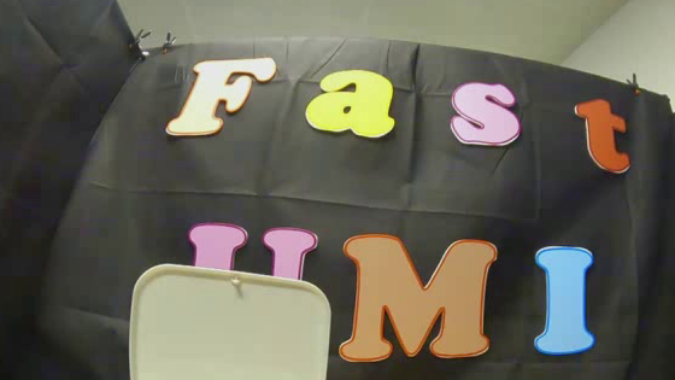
Tell me the distance from the camera to the spot at (475,180). Round it. Reply in plain English.
Maybe 83 cm.
What's the z-distance of the spot at (241,291) from the camera? Round it. Reply in plain English.
That's 31 cm.
Depth comparison between the spot at (354,120) and the spot at (339,343): which is farther? Reply in plain English.
the spot at (354,120)
I'd like the distance from the camera to the spot at (353,198). Round it. Reply in plain English.
Roughly 82 cm from the viewpoint.
I need the depth offset of the spot at (476,41) relative to the spot at (103,74), please. Round it. Reply in plain English.
144 cm behind.
Using depth, how far is the spot at (354,120) from the spot at (475,180)? Round it. Reply in plain English.
33 cm or so.
